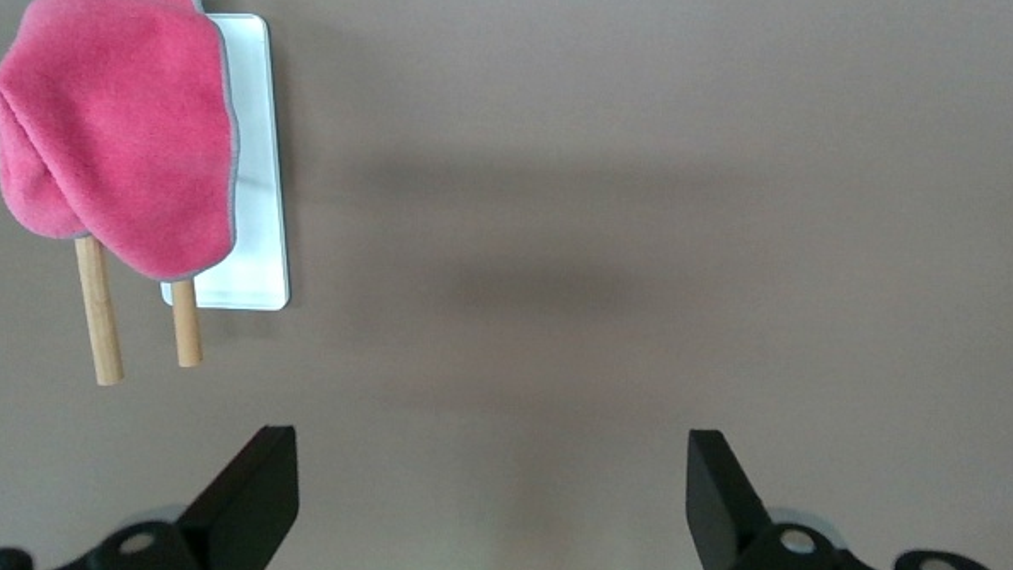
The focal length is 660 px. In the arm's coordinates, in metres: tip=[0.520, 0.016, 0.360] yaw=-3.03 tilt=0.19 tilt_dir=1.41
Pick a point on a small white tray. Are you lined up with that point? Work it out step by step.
Small white tray: pixel (260, 169)
Going straight down, the gripper lands at: (548, 144)
Error right in the image ≈ -0.228 m
Error up in the image ≈ -0.017 m
Image right, in the arm's axes = (cos(yaw), sin(yaw)) = (cos(-3.03), sin(-3.03)) = (-0.994, -0.111)
Image up, in the arm's axes = (-sin(yaw), cos(yaw)) = (0.111, -0.994)
Move = error right × image right + error up × image up = -0.228 × (-0.994, -0.111) + (-0.017) × (0.111, -0.994) = (0.225, 0.042) m
Target = tip + move = (0.520, 0.016) + (0.225, 0.042) = (0.745, 0.058) m
Length of the move = √(0.225² + 0.042²) = 0.229 m
Lined up (within 0.02 m)? 0.229 ≥ 0.02, so no
